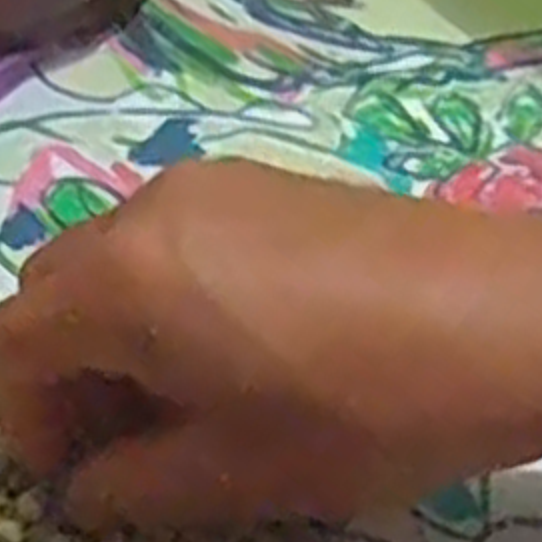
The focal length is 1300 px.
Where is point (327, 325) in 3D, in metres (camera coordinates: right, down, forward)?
(0.010, 0.010, 0.234)

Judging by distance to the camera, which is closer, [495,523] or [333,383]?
[333,383]

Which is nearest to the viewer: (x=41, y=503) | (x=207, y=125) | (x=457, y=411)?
(x=457, y=411)

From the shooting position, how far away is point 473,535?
0.30m

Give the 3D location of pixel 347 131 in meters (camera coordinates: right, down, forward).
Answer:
(0.021, -0.039, 0.372)

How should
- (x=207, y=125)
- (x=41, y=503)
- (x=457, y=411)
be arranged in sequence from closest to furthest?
(x=457, y=411)
(x=41, y=503)
(x=207, y=125)

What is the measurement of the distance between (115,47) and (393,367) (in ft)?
0.61

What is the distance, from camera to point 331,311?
0.769 feet

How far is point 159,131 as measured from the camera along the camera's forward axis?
36.6 cm

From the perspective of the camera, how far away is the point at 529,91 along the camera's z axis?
383 mm

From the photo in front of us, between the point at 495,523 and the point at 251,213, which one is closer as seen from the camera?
the point at 251,213

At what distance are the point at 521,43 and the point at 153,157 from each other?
113 mm

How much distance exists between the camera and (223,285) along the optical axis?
23.7cm

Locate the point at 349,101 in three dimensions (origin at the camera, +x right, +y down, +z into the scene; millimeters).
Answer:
(22, -48, 377)

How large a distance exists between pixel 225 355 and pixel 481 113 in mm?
167

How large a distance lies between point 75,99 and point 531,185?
0.421ft

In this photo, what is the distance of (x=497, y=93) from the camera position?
0.38 m

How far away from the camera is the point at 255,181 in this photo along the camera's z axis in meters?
0.26

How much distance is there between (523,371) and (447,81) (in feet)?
0.56

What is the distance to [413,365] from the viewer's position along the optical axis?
0.23 metres

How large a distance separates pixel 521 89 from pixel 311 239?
0.524 ft

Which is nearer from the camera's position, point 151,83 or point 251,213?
point 251,213

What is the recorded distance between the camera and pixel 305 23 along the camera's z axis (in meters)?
0.40
